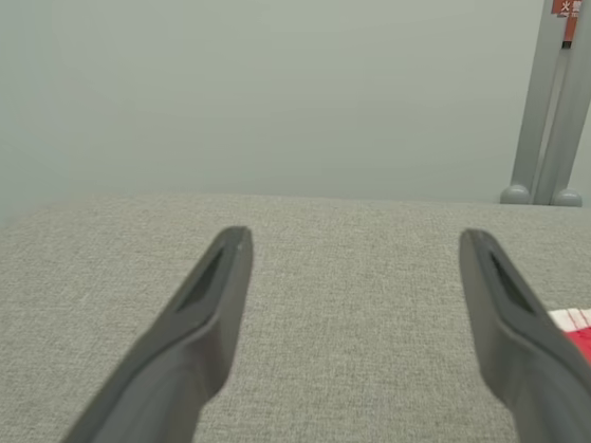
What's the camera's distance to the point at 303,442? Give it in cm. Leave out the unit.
22.1
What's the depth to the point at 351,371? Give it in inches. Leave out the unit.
9.9
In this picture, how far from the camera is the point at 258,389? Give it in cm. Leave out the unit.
24.7
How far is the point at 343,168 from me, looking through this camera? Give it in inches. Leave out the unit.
28.2
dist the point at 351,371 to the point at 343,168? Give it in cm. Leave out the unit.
49.1
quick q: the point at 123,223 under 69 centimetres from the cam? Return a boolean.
true
